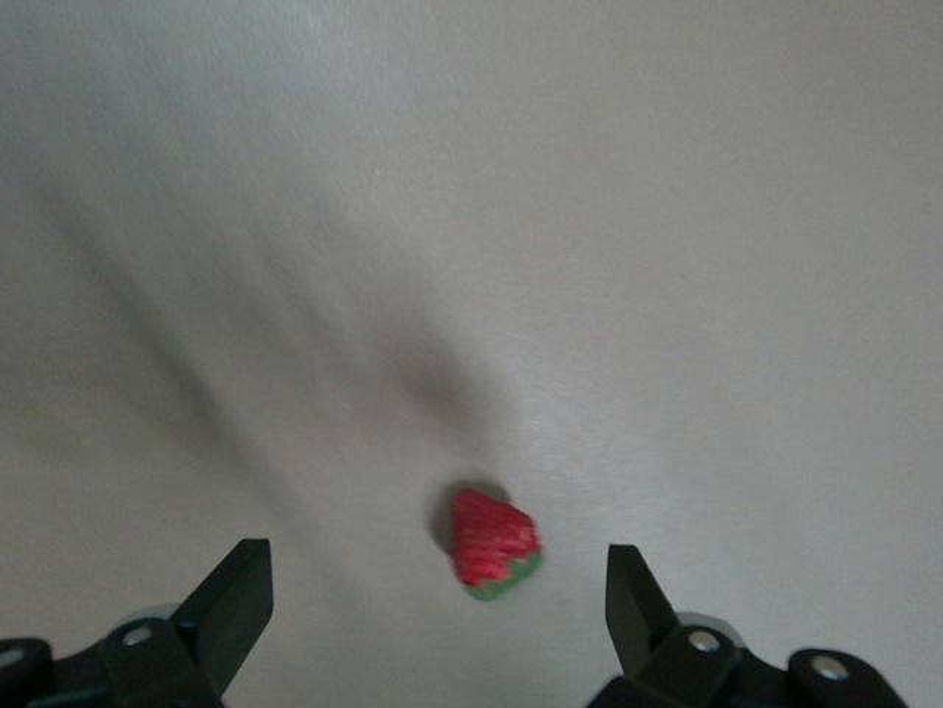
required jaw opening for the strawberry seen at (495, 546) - 2.9 cm
